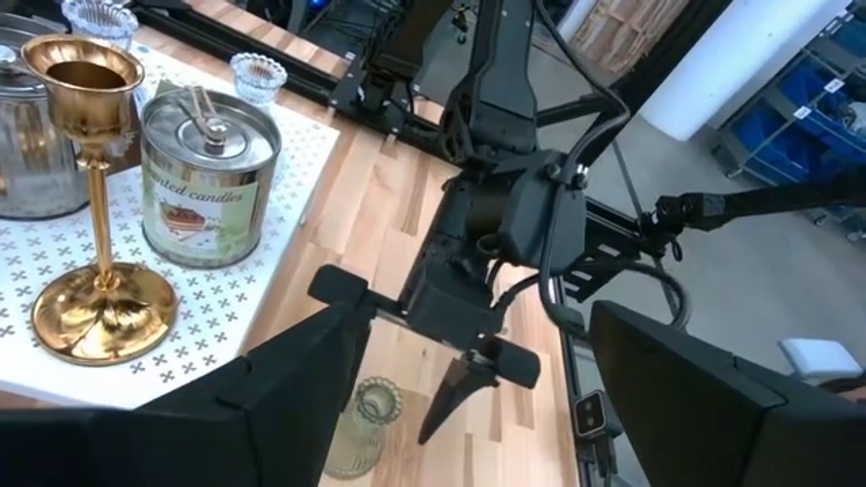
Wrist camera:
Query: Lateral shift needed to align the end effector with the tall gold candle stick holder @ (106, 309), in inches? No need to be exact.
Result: 8 inches left.
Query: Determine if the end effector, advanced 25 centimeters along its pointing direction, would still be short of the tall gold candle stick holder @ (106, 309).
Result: No.
